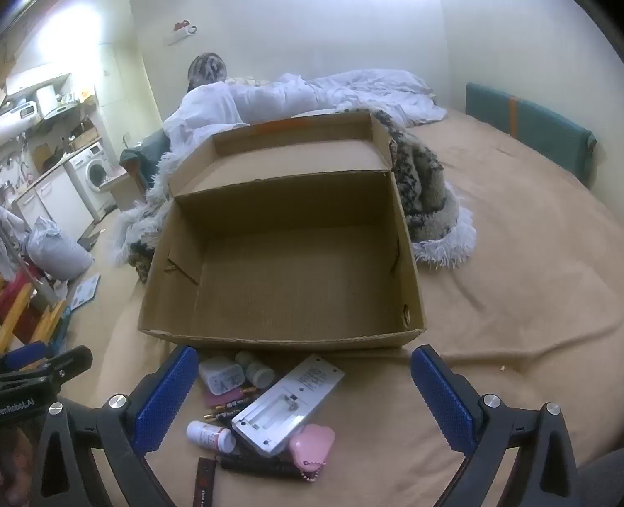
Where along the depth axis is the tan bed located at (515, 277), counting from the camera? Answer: about 11.7 inches
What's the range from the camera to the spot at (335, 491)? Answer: about 6.0 inches
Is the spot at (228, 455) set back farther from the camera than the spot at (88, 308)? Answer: no
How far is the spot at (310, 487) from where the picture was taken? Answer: about 6.2 inches
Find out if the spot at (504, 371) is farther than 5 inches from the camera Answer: yes
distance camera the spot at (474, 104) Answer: about 42.7 inches
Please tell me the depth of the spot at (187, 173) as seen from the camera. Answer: about 13.5 inches
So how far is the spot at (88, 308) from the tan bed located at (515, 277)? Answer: about 71.7 inches
